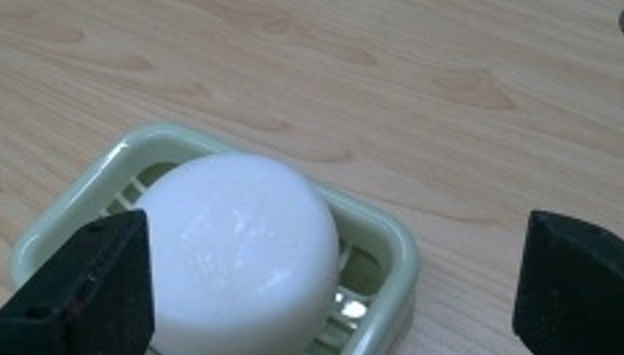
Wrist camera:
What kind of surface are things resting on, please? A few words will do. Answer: A light wood-grain surface
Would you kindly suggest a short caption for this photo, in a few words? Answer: Round white soap in a green dish
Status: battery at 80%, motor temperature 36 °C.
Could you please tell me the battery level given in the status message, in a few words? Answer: 80%
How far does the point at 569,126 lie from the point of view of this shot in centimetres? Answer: 25.4cm
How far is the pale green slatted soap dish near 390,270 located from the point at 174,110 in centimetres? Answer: 14.0cm
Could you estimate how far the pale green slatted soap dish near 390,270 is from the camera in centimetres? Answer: 18.3cm
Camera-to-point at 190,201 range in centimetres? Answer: 17.1cm
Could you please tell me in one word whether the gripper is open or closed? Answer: Open
